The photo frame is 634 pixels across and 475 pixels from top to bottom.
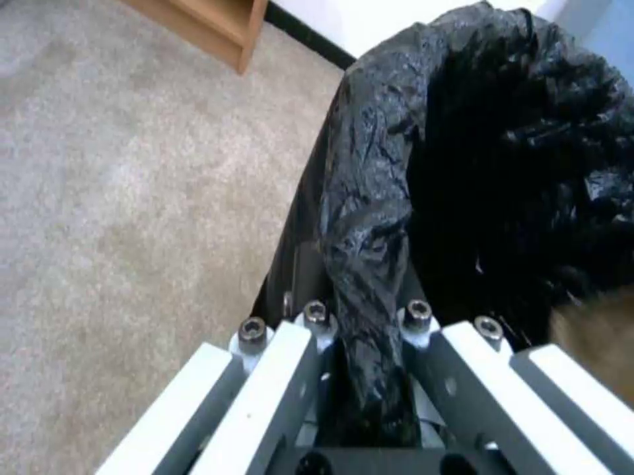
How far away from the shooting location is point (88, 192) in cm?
46.8

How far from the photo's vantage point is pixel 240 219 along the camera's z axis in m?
0.574

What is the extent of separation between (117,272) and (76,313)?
0.197ft

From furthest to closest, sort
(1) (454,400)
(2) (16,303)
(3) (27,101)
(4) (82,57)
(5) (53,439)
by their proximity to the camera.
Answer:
1. (4) (82,57)
2. (3) (27,101)
3. (2) (16,303)
4. (5) (53,439)
5. (1) (454,400)

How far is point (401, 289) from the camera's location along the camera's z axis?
99 mm

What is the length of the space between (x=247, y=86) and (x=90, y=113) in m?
0.353

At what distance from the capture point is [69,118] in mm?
515

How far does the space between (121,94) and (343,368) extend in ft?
2.177

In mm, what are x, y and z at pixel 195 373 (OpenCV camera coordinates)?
(-29, 24, 76)

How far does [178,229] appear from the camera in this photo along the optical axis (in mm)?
505

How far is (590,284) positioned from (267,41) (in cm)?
94.2

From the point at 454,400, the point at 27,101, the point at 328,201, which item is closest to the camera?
the point at 454,400

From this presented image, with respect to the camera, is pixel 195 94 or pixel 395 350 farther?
pixel 195 94

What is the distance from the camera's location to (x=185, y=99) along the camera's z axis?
0.668 metres

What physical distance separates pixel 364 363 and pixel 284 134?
28.28 inches

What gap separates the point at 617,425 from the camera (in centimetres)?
6.1

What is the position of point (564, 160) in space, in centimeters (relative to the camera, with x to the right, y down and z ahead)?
(14.8, -3.4, 19.3)

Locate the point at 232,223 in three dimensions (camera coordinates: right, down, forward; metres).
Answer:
(-0.149, -0.017, 0.561)

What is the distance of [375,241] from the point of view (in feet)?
0.328

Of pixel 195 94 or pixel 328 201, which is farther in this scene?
pixel 195 94

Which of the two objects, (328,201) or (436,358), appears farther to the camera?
(328,201)

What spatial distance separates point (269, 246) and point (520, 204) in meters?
0.422

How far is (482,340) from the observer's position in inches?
3.11
